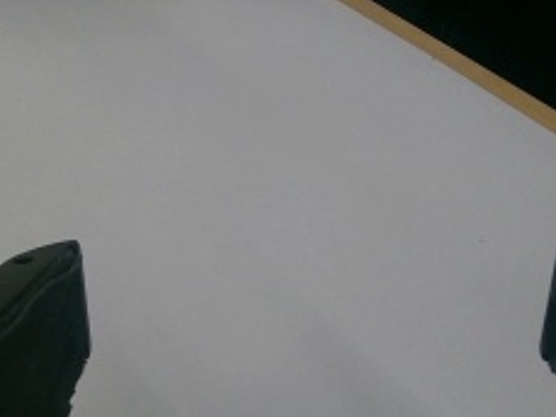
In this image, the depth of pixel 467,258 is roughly 0.255 meters.
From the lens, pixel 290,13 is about 0.432 meters away.
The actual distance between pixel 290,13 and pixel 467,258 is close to 0.266 meters.
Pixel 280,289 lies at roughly 0.210 meters from the camera.
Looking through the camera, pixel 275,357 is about 0.185 meters away.
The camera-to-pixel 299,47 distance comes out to 0.389 meters.
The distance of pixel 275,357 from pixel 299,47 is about 0.266 meters.
